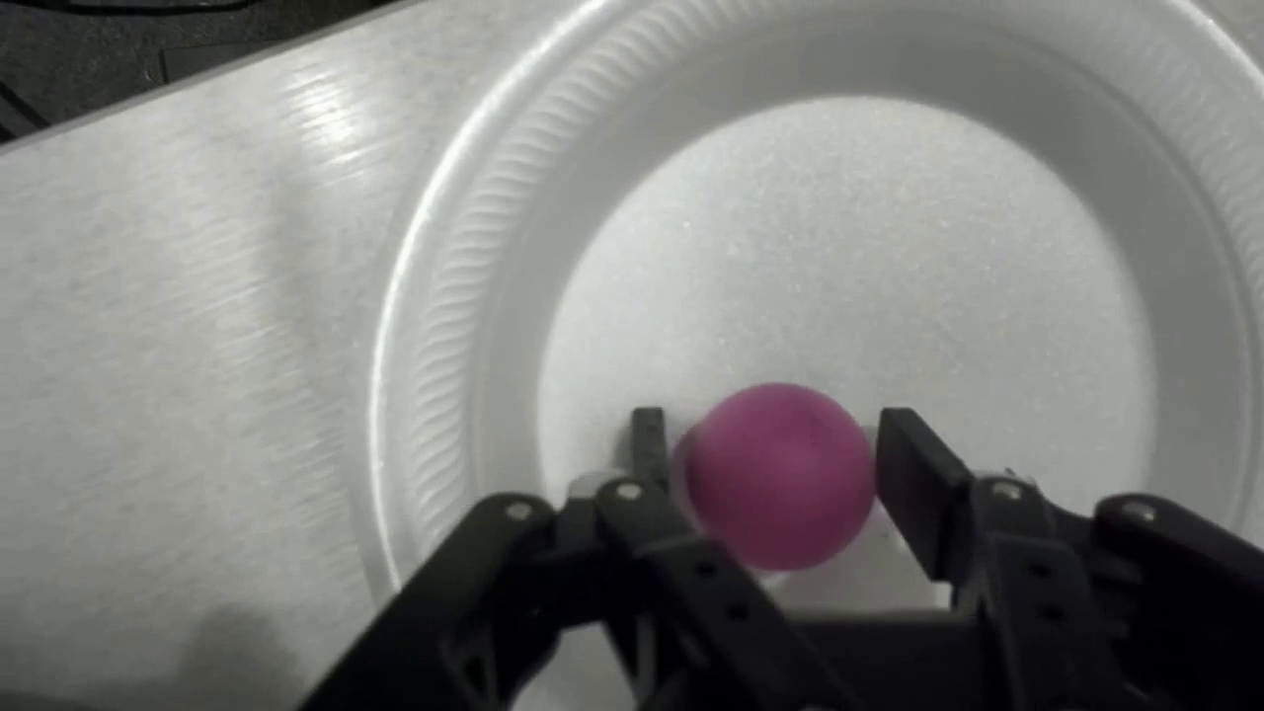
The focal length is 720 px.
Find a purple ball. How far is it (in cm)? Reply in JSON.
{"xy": [780, 476], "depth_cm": 14.1}
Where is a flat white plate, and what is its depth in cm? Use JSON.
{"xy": [890, 236], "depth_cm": 17.0}
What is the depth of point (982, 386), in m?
0.18
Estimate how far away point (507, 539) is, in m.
0.11
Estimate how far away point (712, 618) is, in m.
0.09
